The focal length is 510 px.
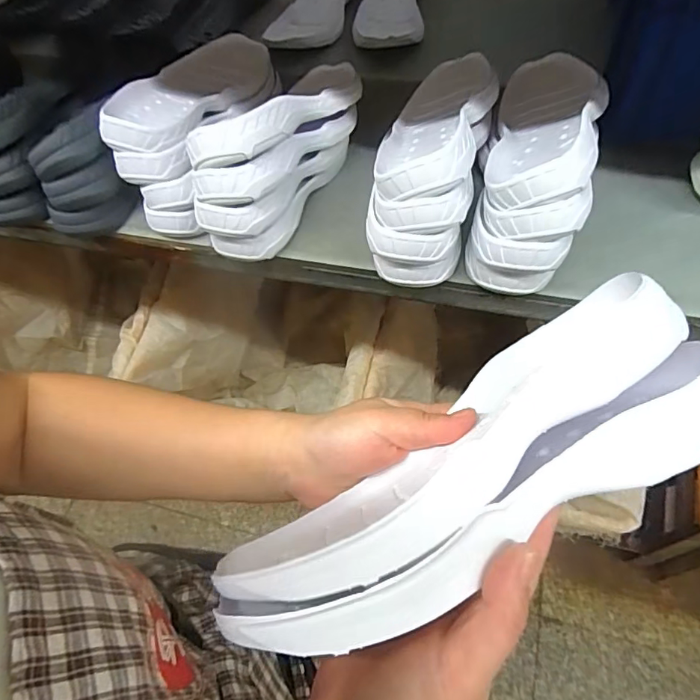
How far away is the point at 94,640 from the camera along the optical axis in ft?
0.621

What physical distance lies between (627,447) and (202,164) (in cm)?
40.0

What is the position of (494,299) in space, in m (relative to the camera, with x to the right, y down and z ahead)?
(0.145, -0.051, 0.506)

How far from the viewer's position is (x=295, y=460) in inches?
11.76

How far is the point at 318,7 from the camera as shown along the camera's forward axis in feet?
2.656

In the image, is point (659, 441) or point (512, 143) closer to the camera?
point (659, 441)

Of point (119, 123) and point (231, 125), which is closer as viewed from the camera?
point (231, 125)

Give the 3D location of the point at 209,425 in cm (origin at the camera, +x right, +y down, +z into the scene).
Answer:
(-8.8, 4.7, 31.8)

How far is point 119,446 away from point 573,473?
25.8 cm

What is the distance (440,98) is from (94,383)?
0.458m

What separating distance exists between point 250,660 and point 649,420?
0.330 m

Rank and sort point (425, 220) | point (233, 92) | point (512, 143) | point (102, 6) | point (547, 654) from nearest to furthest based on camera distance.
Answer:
point (425, 220) < point (512, 143) < point (233, 92) < point (102, 6) < point (547, 654)

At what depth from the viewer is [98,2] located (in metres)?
0.921

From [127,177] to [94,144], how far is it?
0.049 m

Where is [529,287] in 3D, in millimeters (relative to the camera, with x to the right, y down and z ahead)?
(165, -58, 465)

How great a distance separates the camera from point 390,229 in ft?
1.440

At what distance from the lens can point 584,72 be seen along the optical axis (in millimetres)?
505

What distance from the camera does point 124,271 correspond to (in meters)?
1.476

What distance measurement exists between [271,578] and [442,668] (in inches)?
2.88

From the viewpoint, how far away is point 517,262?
1.398 ft

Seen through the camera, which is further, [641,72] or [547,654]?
[547,654]

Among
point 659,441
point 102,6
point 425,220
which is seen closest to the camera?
point 659,441

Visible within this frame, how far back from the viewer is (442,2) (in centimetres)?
79.4
